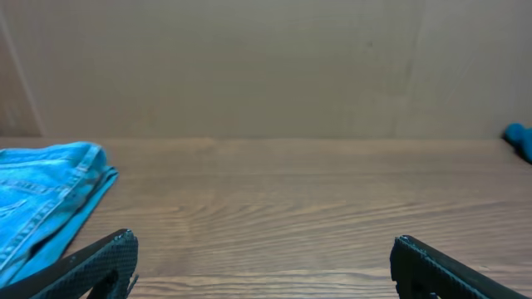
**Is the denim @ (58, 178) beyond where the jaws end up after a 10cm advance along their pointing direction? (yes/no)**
Yes

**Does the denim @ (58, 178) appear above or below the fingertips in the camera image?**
Above

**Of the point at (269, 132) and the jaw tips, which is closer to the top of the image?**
The point at (269, 132)

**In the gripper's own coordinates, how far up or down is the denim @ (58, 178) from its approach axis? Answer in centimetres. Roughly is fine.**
down 12

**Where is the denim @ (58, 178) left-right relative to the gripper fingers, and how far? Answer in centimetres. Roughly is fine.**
left 28

